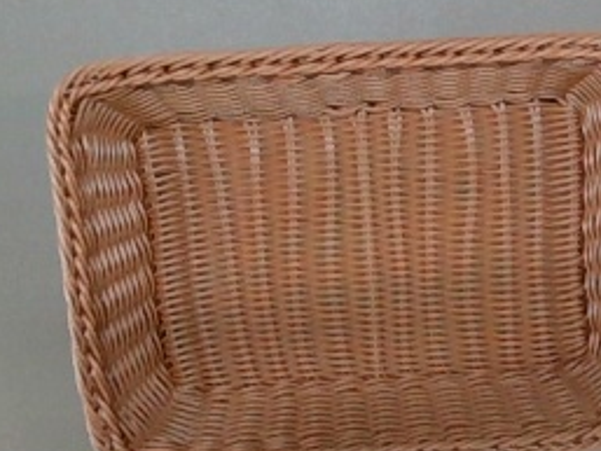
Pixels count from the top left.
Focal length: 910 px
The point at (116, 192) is 3 cm above the table.
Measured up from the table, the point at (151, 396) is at 2 cm.
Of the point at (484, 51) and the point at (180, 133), the point at (180, 133) is lower.
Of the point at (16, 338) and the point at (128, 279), the point at (16, 338) is lower.
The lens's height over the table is 56 cm.
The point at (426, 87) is 2 cm above the table.
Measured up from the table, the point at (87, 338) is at 6 cm.
